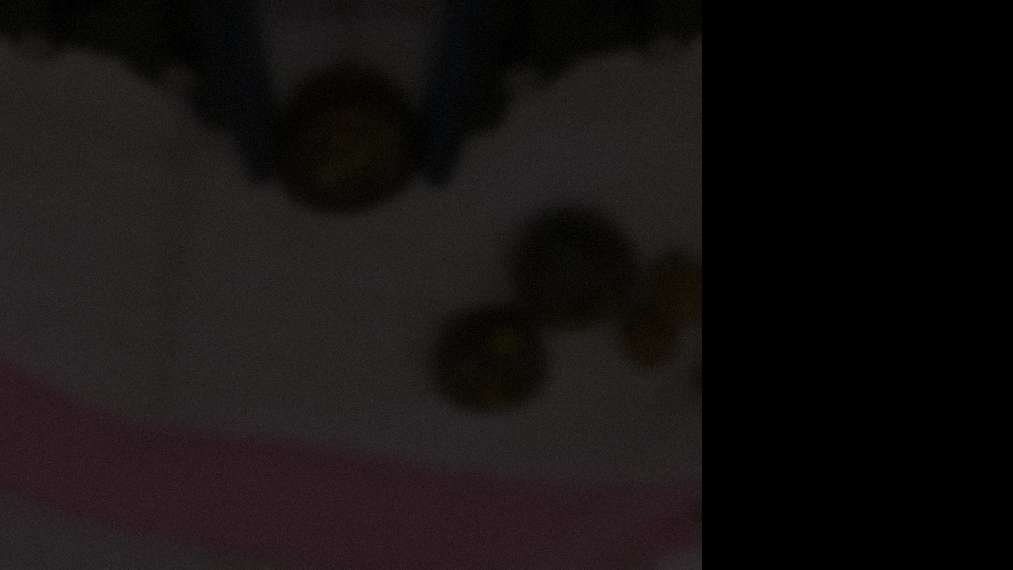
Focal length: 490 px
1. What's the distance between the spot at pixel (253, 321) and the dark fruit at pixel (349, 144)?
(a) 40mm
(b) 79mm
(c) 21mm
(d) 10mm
b
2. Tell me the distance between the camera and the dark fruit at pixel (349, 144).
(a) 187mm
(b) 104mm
b
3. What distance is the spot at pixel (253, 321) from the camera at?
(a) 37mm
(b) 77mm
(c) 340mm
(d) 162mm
d
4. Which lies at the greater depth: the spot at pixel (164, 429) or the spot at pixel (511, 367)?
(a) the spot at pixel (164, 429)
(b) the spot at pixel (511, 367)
a
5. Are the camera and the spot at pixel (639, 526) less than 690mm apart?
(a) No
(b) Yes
b
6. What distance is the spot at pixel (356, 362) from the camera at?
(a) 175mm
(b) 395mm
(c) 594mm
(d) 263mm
a
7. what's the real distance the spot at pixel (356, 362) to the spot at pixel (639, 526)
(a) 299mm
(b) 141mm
a
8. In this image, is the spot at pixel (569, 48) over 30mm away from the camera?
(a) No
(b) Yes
b
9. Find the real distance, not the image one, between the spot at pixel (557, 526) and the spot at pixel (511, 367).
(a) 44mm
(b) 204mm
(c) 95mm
b
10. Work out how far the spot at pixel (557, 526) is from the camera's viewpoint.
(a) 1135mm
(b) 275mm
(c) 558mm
b
